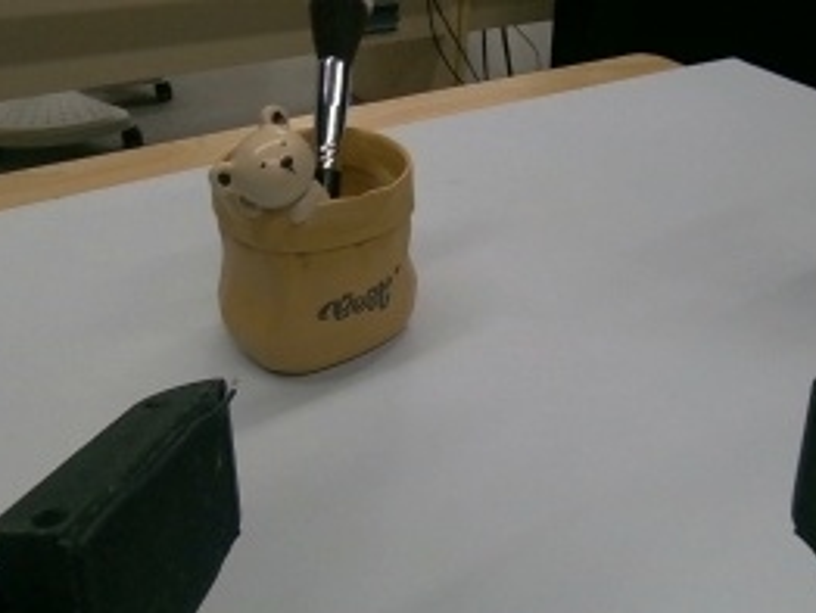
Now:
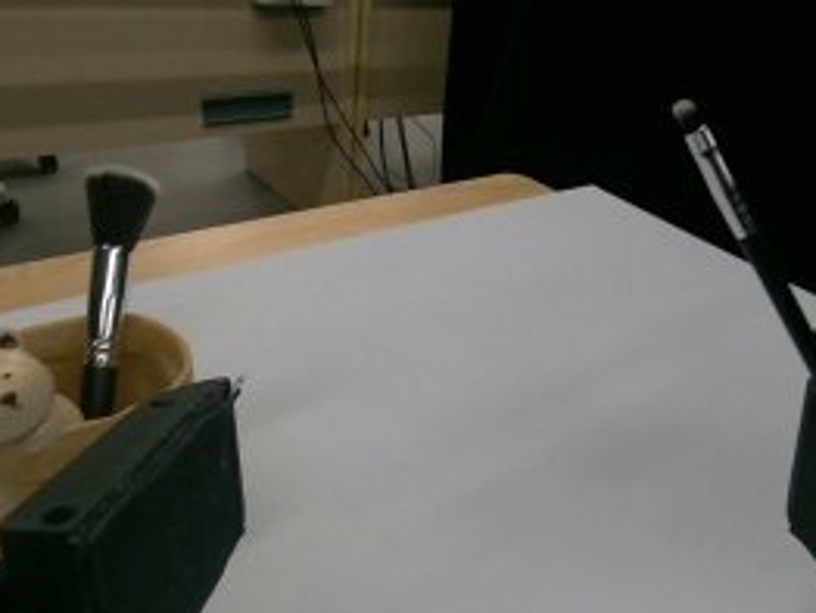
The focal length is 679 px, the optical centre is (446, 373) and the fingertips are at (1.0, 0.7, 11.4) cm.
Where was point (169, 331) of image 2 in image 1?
[388, 140]
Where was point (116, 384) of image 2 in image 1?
[339, 187]
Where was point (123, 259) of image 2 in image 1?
[345, 74]
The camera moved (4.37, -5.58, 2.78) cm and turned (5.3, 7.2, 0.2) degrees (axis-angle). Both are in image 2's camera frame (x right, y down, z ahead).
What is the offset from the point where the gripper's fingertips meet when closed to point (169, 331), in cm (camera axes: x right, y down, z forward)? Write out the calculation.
In image 1: (388, 140)
Lens distortion: small
Corrected for the turn = (388, 140) rotated by (-5.3, -7.2, -0.2) degrees = (303, 205)
Disparity in x = 303 - 169 = 134 px
Pixels from centre = 303 - 446 = -143 px
Depth = (focal length * move right - pixels from centre * move ahead) / disparity = (679 * 4.37 - (-143) * 2.78) / 134 = (2967.23 - (-397.54)) / 134 = 3364.77 / 134 = 25.1 cm
Right of the camera = (x - centre x) * depth / focal length = (169 - 446) * 25.1 / 679 = -10.2 cm
Down from the camera = (y - centre y) * depth / focal length = (331 - 373) * 25.1 / 679 = -1.6 cm
From the fingertips = (right, down, depth) - fingertips = (-10.2, -1.6, 25.1) - (1.0, 0.7, 11.4) = (-11.2, -2.3, 13.7) cm
Would the fingertips close on that exact spot? no
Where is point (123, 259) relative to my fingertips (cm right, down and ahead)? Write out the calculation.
In image 1: (345, 74)
Lens distortion: small
Corrected for the turn = (345, 74) rotated by (-5.3, -7.2, -0.2) degrees = (260, 140)
Disparity in x = 260 - 123 = 137 px
Pixels from centre = 260 - 446 = -186 px
Depth = (focal length * move right - pixels from centre * move ahead) / disparity = (679 * 4.37 - (-186) * 2.78) / 137 = (2967.23 - (-517.08)) / 137 = 3484.31 / 137 = 25.4 cm
Right of the camera ~ -12.3 cm
Down from the camera ~ -4.3 cm
From the fingertips = (right, down, depth) - fingertips = (-12.3, -4.3, 25.4) - (1.0, 0.7, 11.4) = (-13.3, -5.0, 14.0) cm
Would the fingertips close on that exact spot? no
